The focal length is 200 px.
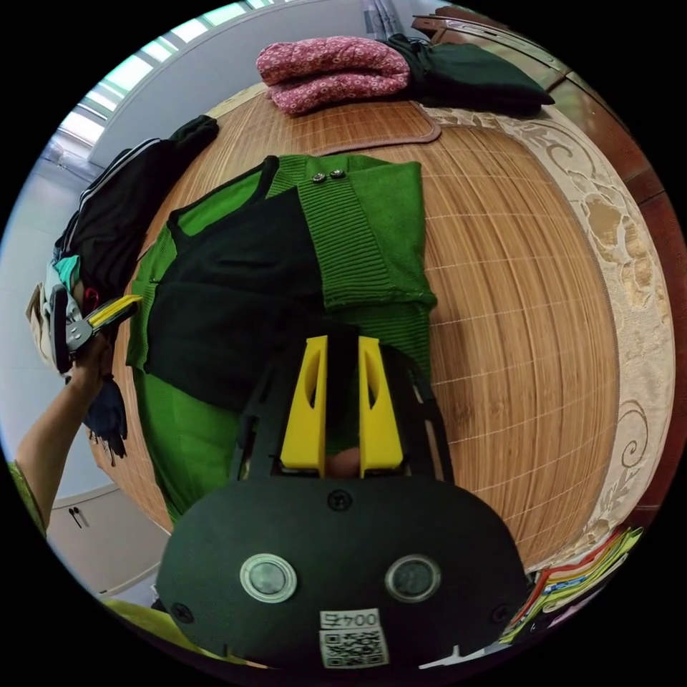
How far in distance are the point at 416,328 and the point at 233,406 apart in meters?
0.198

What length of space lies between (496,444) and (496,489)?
0.055m

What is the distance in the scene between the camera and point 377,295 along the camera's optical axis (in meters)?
0.159

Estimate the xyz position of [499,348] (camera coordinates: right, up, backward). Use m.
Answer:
(0.142, 0.000, -0.150)

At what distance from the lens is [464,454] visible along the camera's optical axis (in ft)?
0.492

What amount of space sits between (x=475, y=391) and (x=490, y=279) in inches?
4.21

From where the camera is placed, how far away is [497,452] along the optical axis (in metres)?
0.142

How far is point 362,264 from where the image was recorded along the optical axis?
0.535 feet

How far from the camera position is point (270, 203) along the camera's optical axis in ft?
0.617

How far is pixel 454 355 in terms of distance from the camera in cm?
15.9

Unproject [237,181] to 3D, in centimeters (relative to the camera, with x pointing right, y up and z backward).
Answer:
(-15.6, 24.6, -20.8)

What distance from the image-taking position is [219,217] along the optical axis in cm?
21.2

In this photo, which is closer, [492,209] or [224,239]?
[492,209]

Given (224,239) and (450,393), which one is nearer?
(450,393)

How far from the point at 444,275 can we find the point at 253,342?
196mm

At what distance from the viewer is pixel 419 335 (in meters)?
0.156

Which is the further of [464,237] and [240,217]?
[240,217]

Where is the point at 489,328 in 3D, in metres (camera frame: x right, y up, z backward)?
(0.133, 0.018, -0.153)

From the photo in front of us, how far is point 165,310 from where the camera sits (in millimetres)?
211

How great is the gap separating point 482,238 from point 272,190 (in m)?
0.245

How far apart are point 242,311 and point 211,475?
22.6 cm
